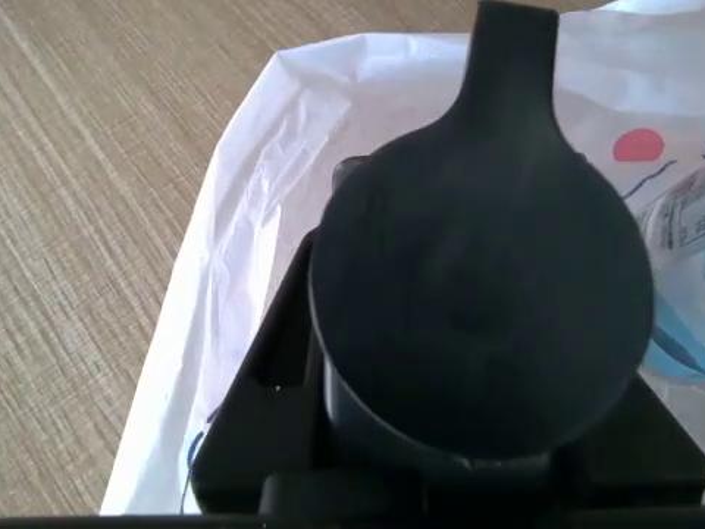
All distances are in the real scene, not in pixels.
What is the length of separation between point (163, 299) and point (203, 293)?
0.02 meters

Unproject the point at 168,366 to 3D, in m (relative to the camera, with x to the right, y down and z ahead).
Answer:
(-0.070, 0.039, 0.185)

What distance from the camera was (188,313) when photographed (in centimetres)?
19.1

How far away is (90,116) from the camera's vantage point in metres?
0.22

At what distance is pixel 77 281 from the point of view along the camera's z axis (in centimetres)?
19.7

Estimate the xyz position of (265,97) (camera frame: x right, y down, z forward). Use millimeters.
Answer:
(-40, -78, 224)

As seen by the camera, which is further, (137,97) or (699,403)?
(137,97)

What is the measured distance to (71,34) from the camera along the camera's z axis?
0.770 feet

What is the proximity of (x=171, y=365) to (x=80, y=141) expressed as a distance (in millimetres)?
112

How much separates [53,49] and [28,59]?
1.2 centimetres

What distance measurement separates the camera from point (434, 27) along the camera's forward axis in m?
0.24

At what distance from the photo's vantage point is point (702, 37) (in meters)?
0.21

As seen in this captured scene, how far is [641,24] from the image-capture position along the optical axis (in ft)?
0.69

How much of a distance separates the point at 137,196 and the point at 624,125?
0.22m

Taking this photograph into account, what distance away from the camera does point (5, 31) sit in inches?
9.23

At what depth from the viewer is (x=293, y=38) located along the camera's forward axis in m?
0.24

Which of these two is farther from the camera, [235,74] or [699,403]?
[235,74]

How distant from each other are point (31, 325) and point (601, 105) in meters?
0.26

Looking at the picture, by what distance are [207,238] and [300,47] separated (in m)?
0.10

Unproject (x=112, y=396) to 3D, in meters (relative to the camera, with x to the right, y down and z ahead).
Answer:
(-0.091, 0.050, 0.184)
